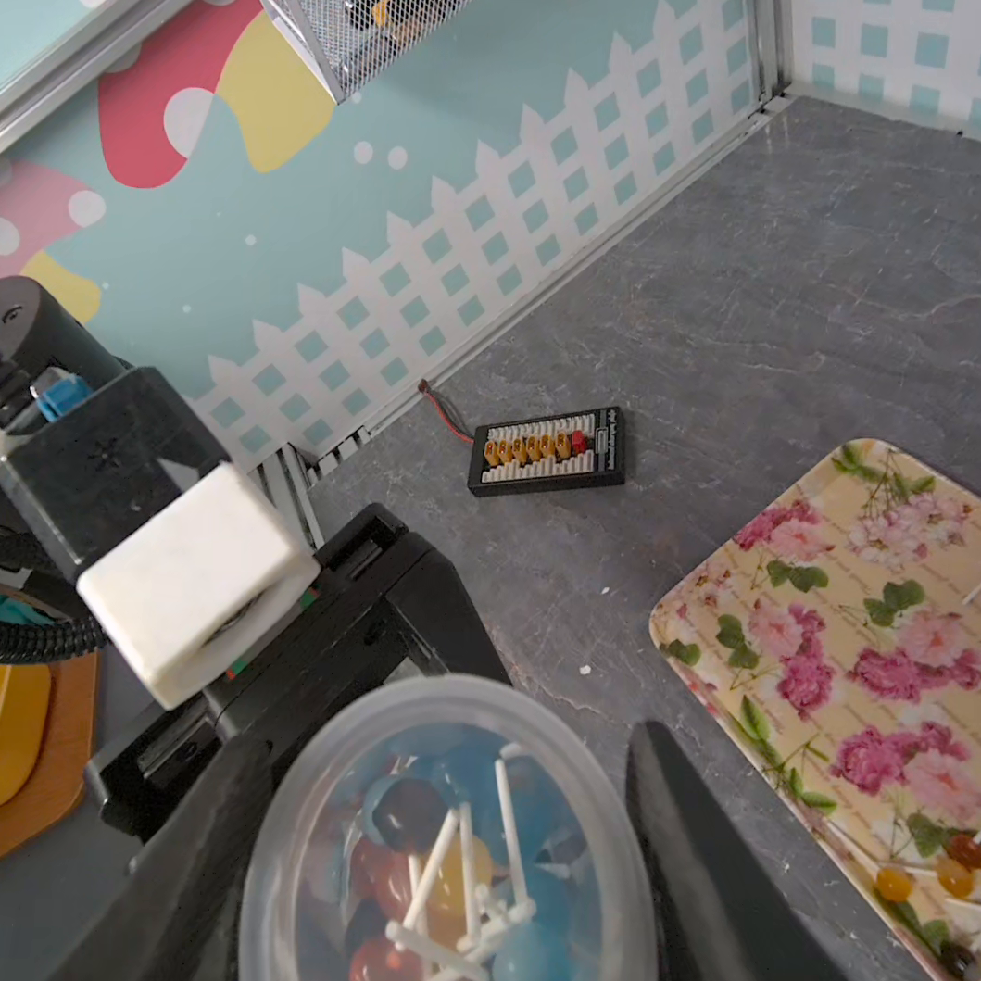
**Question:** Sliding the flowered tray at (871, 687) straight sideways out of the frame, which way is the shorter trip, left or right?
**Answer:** Right

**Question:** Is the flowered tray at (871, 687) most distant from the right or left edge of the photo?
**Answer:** Left

